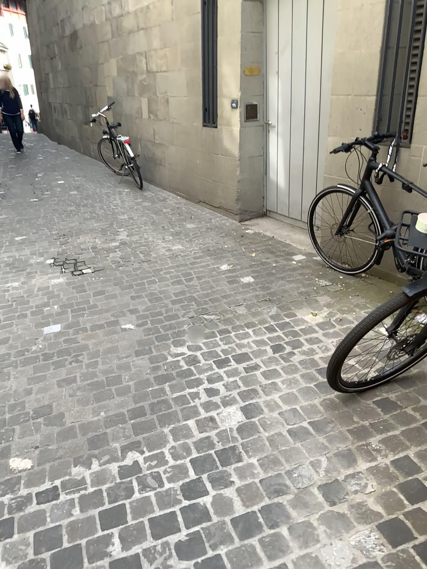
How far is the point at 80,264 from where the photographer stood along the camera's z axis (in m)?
4.19

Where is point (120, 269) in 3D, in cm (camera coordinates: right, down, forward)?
(-79, -8, 404)

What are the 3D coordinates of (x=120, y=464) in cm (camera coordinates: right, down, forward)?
(-39, 78, 199)

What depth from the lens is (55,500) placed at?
1841 mm

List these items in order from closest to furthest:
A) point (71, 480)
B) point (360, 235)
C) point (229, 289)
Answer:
1. point (71, 480)
2. point (229, 289)
3. point (360, 235)

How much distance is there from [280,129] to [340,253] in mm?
1639

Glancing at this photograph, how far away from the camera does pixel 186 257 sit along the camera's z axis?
13.8ft

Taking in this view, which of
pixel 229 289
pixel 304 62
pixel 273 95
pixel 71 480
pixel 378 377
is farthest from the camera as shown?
pixel 273 95

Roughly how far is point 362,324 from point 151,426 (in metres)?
1.06

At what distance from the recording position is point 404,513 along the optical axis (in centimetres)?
168

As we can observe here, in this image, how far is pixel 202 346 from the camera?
281cm

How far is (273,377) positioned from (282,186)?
9.53ft

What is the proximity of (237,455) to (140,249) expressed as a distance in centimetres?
280

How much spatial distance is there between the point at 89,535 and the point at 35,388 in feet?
3.38

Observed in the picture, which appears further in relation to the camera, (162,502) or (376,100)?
(376,100)

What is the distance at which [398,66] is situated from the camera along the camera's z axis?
3152 mm

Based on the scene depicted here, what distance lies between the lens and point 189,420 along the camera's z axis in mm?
2225

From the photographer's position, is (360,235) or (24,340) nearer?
(24,340)

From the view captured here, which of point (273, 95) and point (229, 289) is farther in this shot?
point (273, 95)

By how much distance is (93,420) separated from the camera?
7.43ft

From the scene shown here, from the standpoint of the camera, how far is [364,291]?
10.9ft

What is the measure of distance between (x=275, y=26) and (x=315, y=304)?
2.88 metres

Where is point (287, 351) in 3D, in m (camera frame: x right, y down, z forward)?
(0.42, 0.41, 2.68)
